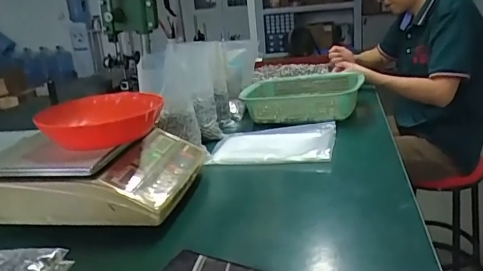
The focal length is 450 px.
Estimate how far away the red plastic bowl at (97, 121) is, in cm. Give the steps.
Edge pixels: (32, 121), (163, 104)
Real size ≈ 22.7 cm
Apparent size = √((163 − 32)² + (121 − 104)²) = 132 px
Distance from the camera = focal length × real size / apparent size = 450 × 22.7 / 132 = 77.4 cm
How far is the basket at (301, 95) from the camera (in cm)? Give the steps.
Edge pixels: (238, 97), (360, 87)
Real size ≈ 31.6 cm
Apparent size = √((360 − 238)² + (97 − 87)²) = 122 px
Distance from the camera = focal length × real size / apparent size = 450 × 31.6 / 122 = 116.6 cm
